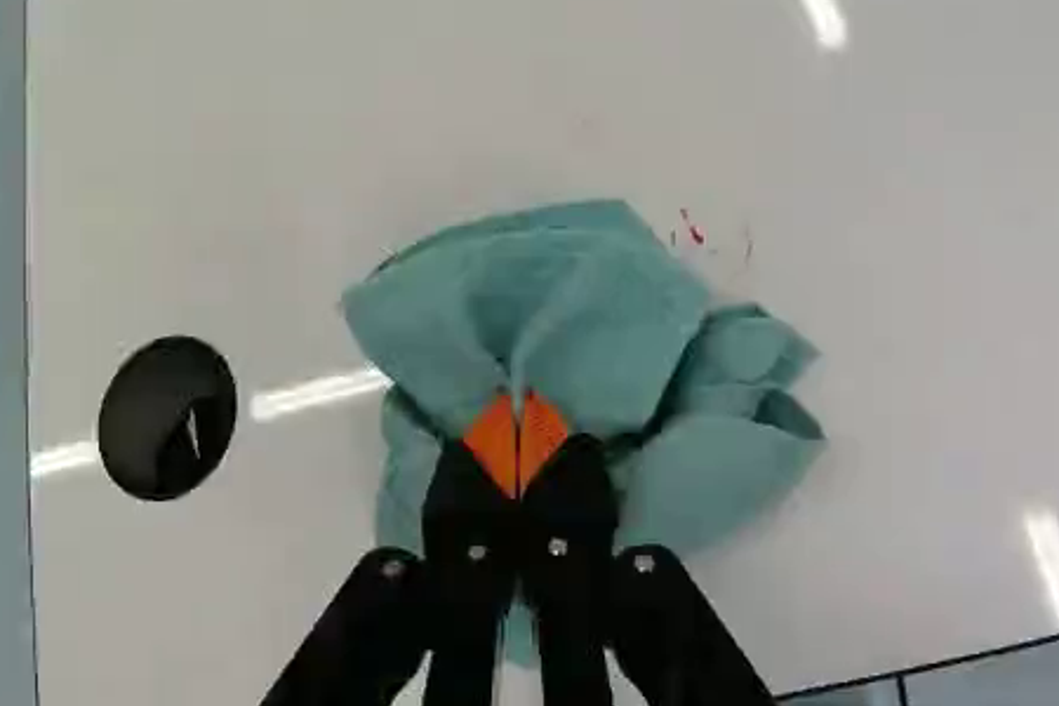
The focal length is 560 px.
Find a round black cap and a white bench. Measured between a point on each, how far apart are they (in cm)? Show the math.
Round black cap: at (165, 420), depth ≈ 29.8 cm
White bench: at (304, 43), depth ≈ 33.5 cm
Offset in the image plane ≈ 22.6 cm
Depth offset = 33.5 - 29.8 = 3.7 cm
Straight-line distance = √(offset in the image plane² + depth offset²) = √(22.6² + 3.7²) = 22.9 cm
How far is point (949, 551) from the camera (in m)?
0.215
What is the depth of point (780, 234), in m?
0.256
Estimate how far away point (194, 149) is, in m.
0.332
